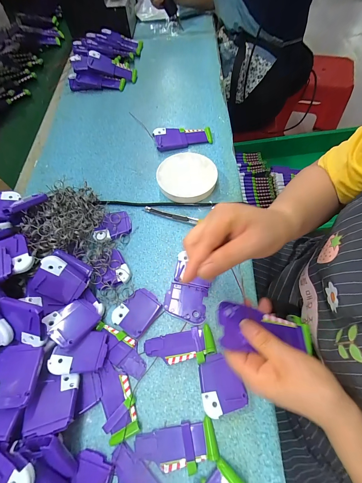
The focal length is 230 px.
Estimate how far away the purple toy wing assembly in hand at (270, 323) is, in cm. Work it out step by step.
Endpoints: (219, 325), (311, 337)
Actual size ≈ 11.0 cm
Size in pixels = √((311 − 219)² + (337 − 325)²) = 93 px
Distance from the camera = focal length × actual size ÷ size in pixels = 230 × 11.0 ÷ 93 = 27.2 cm
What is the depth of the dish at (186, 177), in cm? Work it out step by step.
Endpoints: (156, 177), (218, 177)
Actual size ≈ 11.4 cm
Size in pixels = 218 − 156 = 62 px
Distance from the camera = focal length × actual size ÷ size in pixels = 230 × 11.4 ÷ 62 = 42.3 cm
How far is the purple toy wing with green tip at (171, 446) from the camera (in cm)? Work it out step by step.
Endpoints: (136, 453), (214, 431)
Actual size ≈ 9.1 cm
Size in pixels = √((214 − 136)² + (453 − 431)²) = 81 px
Distance from the camera = focal length × actual size ÷ size in pixels = 230 × 9.1 ÷ 81 = 25.8 cm
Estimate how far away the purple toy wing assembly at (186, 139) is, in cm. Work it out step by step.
Endpoints: (154, 141), (211, 131)
Actual size ≈ 12.1 cm
Size in pixels = √((211 − 154)² + (141 − 131)²) = 58 px
Distance from the camera = focal length × actual size ÷ size in pixels = 230 × 12.1 ÷ 58 = 48.0 cm
